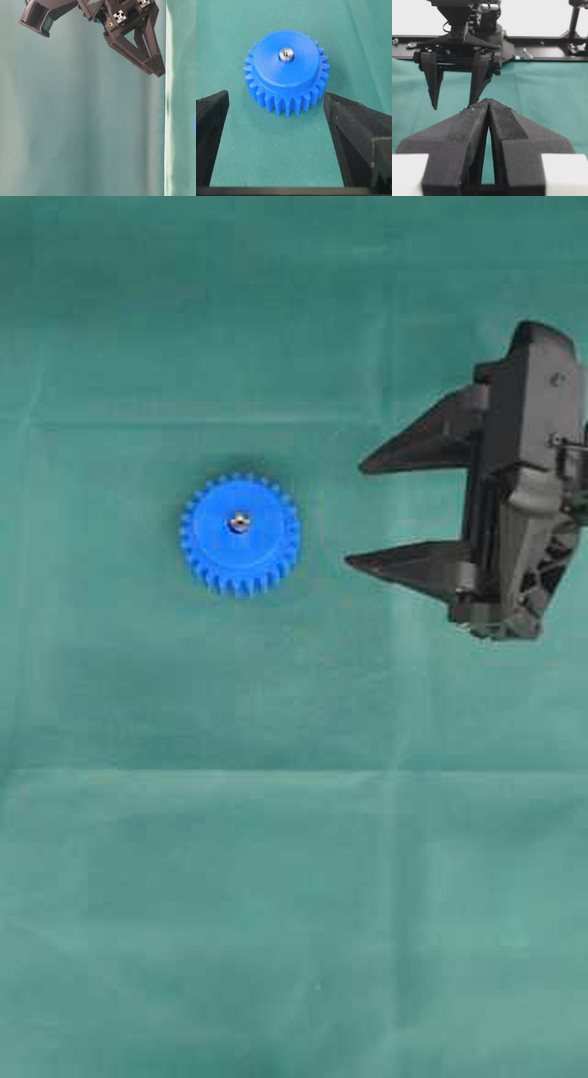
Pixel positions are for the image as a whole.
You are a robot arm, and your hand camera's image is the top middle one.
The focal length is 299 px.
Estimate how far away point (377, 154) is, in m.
0.086
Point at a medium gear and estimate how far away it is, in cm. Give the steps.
Pixel: (286, 74)
Edges: (245, 81), (329, 64)
Span in the image = √((329 − 245)² + (81 − 64)²) = 86 px
Physical span ≈ 7.9 cm
Depth = focal length × physical span / span in the image = 299 × 7.9 / 86 = 27.5 cm
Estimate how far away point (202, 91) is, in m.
0.301
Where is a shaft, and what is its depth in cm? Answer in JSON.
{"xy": [286, 55], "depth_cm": 26.0}
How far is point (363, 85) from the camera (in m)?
0.299
